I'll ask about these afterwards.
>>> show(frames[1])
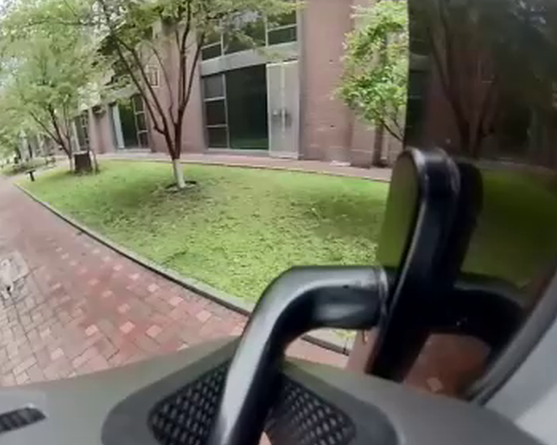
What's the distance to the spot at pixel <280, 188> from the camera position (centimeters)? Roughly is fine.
Roughly 396 centimetres from the viewpoint.
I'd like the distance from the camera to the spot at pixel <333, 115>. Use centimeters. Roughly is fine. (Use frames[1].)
Depth: 554 centimetres.
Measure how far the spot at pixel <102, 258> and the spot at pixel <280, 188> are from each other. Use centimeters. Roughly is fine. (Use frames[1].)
~280 centimetres
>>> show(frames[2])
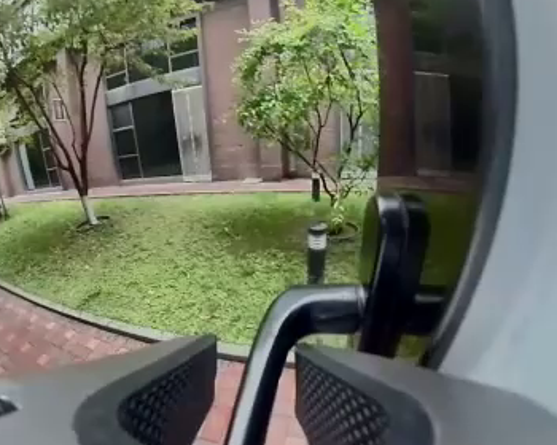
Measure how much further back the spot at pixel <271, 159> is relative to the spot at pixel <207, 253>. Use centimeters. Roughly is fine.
I'd say 327 centimetres.
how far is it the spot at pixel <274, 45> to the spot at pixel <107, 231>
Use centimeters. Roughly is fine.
That's roughly 341 centimetres.
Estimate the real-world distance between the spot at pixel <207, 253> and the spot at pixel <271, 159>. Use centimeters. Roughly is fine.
Around 382 centimetres.
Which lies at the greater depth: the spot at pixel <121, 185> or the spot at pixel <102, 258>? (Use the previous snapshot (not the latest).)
the spot at pixel <121, 185>
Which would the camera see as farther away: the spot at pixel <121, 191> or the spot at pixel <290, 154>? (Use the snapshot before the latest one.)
It would be the spot at pixel <290, 154>.
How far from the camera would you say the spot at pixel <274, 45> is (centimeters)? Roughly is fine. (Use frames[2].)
Approximately 204 centimetres.
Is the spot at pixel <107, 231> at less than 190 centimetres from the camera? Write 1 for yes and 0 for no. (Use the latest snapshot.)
0
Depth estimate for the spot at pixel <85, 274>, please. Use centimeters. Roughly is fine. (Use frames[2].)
It's about 208 centimetres away.
